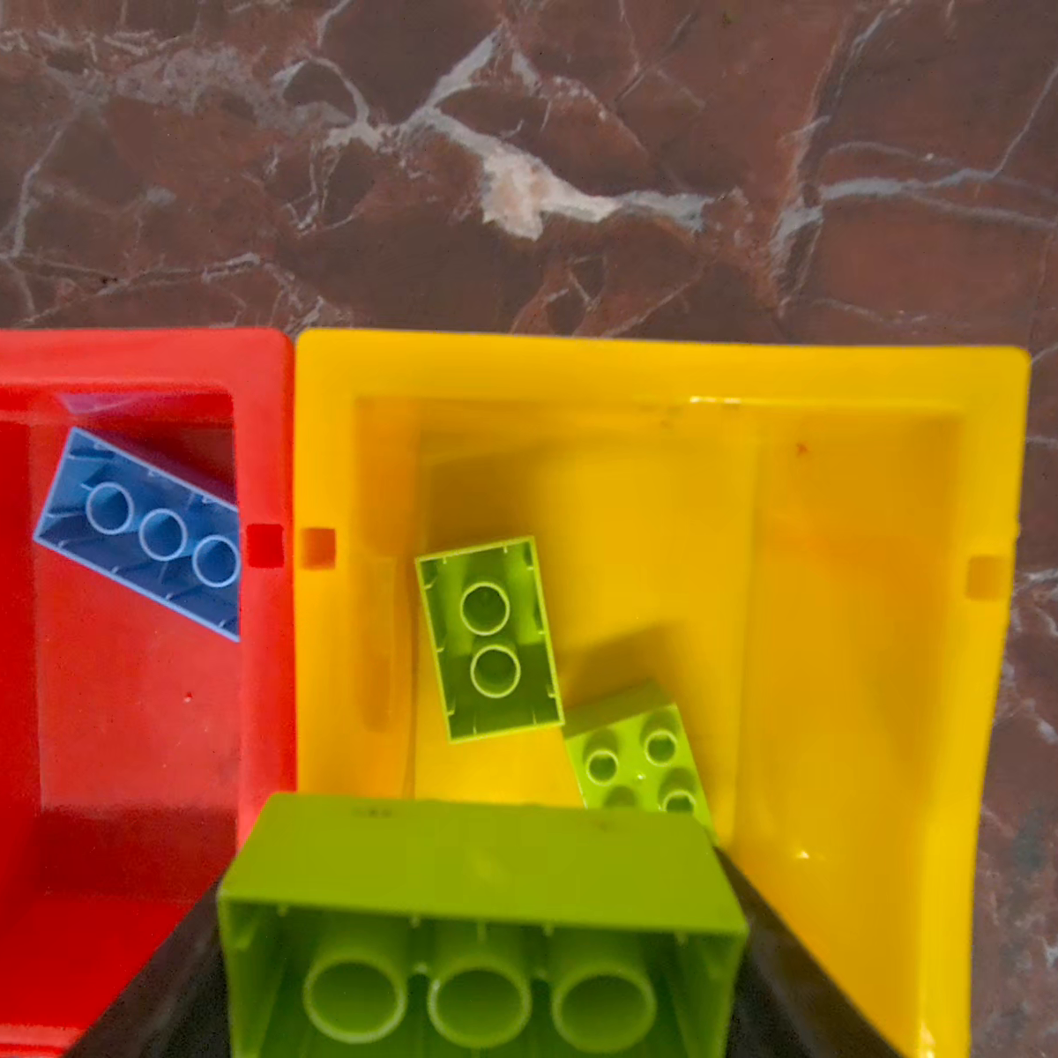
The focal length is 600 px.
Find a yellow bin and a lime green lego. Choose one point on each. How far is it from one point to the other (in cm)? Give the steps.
Yellow bin: pixel (853, 643), depth ≈ 12.4 cm
Lime green lego: pixel (485, 872), depth ≈ 6.9 cm
Offset in the image plane ≈ 8.0 cm
Depth offset = 12.4 - 6.9 = 5.5 cm
Distance = √(offset in the image plane² + depth offset²) = √(8.0² + 5.5²) = 9.7 cm
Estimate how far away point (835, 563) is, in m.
0.13
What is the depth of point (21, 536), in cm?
18.3
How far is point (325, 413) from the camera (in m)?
0.10
